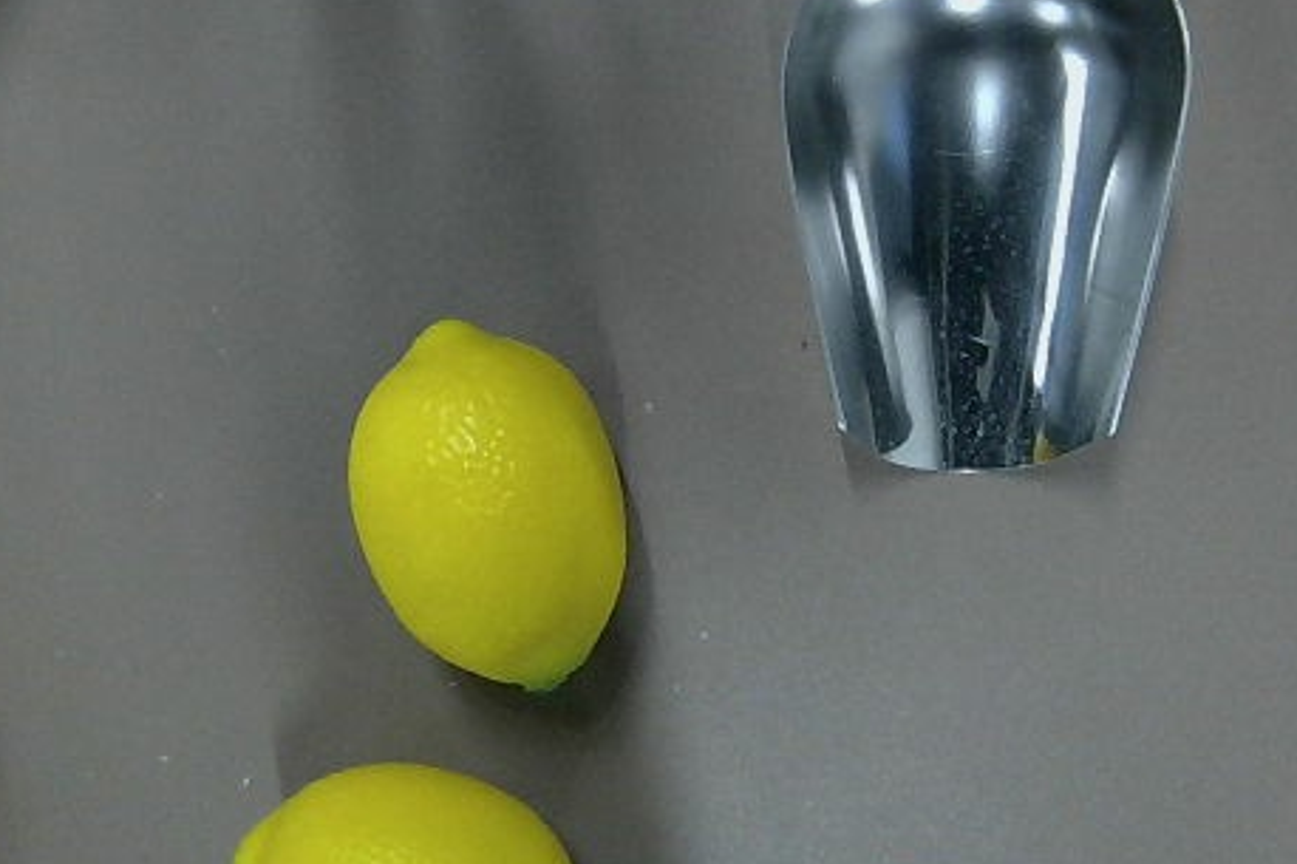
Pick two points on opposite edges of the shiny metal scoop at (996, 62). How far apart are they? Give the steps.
Real size ~ 9.6 cm
Edges: (790, 36), (1186, 86)
Size in pixels = sqrt((1186 - 790)**2 + (86 - 36)**2) = 399 px
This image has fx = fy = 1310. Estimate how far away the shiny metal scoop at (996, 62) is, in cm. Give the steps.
Depth = focal length * real size / size in pixels = 1310 * 9.6 / 399 = 31.5 cm
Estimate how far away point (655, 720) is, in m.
0.35
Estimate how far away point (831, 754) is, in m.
0.35
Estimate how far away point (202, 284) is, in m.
0.37
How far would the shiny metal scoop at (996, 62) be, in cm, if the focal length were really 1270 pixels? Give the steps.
Depth = focal length * real size / size in pixels = 1270 * 9.6 / 399 = 30.6 cm
